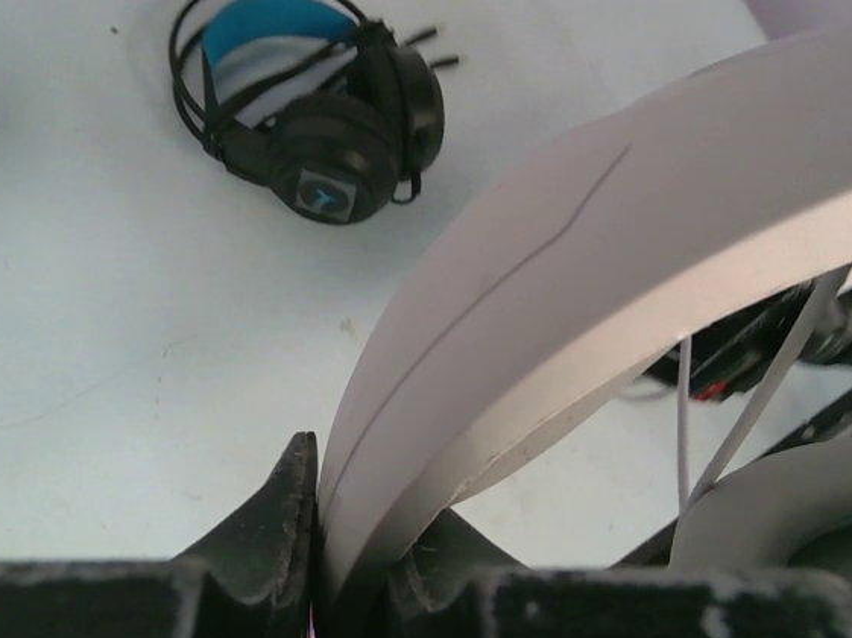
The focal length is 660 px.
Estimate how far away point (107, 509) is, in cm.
43.6
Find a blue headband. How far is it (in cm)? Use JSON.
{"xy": [249, 29], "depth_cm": 52.3}
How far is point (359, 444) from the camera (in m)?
0.09
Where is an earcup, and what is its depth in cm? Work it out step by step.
Position in the image: (330, 148)
Edges: (334, 93), (334, 224)
Size in pixels = 224 − 93 = 131 px
Actual size ≈ 9.3 cm
Distance = focal length × actual size / size in pixels = 660 × 9.3 / 131 = 46.9 cm
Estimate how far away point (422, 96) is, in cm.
46.5
